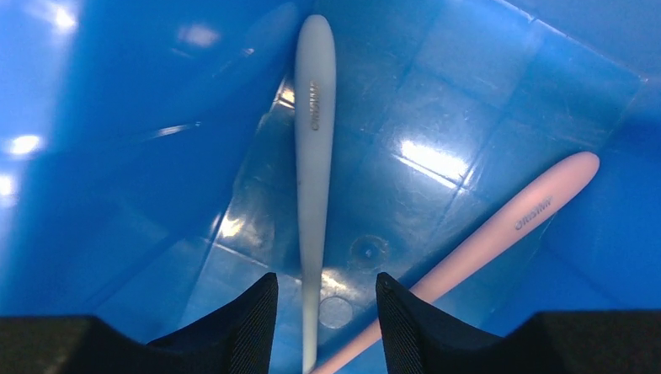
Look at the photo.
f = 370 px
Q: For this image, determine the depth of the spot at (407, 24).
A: 135 millimeters
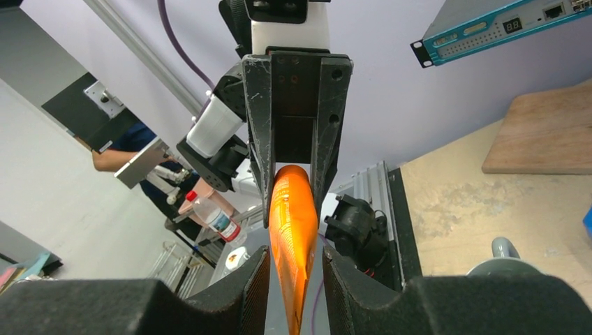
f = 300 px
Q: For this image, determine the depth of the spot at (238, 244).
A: 952 millimeters
